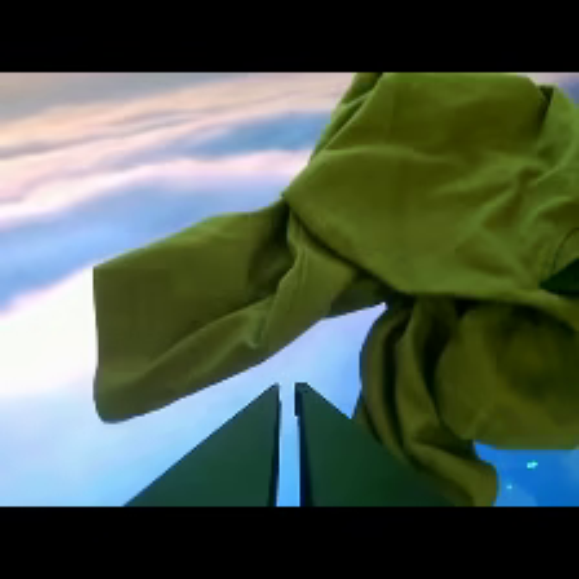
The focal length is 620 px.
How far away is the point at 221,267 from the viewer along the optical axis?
363 millimetres

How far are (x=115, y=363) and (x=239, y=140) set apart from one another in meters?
0.187

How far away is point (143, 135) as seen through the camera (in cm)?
42.3

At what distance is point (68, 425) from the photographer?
342 millimetres

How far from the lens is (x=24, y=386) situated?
0.347 m

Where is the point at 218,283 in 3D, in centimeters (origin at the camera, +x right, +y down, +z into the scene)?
(-3.0, -1.0, 36.1)

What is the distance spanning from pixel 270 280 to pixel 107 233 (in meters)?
0.108

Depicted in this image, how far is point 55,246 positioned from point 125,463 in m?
0.141

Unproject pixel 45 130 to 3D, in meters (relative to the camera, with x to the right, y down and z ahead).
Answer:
(-0.151, -0.114, 0.418)

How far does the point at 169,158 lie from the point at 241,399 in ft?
0.562

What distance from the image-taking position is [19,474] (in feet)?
1.078

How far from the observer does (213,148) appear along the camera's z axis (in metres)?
0.431

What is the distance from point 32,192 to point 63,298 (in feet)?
0.254

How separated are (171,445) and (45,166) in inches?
7.91

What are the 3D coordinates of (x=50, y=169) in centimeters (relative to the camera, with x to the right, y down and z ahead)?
(-14.3, -8.5, 40.4)

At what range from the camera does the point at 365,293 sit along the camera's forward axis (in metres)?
0.373

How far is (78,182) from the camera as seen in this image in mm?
401

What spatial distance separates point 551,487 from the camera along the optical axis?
364 mm
